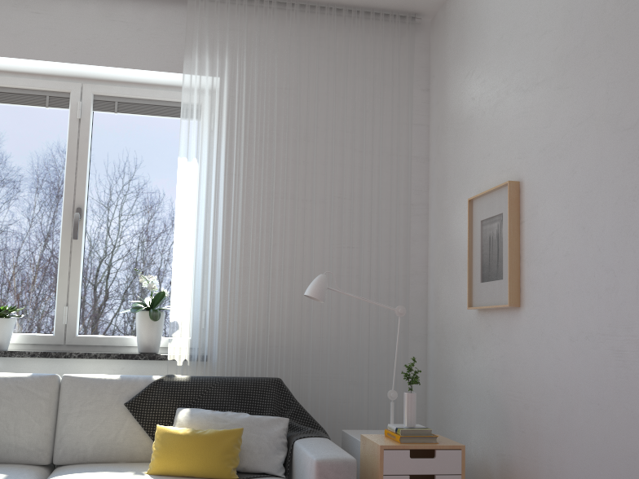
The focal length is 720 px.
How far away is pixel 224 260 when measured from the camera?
378 centimetres

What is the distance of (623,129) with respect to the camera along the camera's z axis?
2.33 metres

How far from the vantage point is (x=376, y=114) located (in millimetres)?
4045

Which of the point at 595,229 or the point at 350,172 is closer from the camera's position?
the point at 595,229

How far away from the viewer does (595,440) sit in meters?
2.38

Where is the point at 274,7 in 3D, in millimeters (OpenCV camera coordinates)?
(-248, -1272, 3983)

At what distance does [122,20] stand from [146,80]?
0.34m

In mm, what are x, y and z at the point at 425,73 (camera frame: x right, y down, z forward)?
(616, -961, 4211)

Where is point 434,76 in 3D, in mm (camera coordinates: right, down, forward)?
(654, -932, 4148)

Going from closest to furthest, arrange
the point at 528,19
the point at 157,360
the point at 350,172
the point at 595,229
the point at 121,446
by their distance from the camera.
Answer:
the point at 595,229 < the point at 528,19 < the point at 121,446 < the point at 157,360 < the point at 350,172

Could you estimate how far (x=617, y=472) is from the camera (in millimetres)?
2258

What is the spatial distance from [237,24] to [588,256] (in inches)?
91.9

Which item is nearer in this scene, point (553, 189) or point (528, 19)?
point (553, 189)

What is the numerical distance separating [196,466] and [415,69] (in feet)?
8.30

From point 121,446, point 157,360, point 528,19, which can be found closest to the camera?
point 528,19

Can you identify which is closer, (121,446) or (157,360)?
(121,446)

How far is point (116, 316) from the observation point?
156 inches

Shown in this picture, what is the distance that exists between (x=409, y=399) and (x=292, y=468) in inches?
24.6

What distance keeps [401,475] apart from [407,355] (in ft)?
3.87

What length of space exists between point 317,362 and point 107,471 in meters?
1.23

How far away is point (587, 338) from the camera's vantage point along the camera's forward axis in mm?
2465

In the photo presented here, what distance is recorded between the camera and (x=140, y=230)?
159 inches

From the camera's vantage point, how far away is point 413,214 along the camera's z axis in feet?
13.4
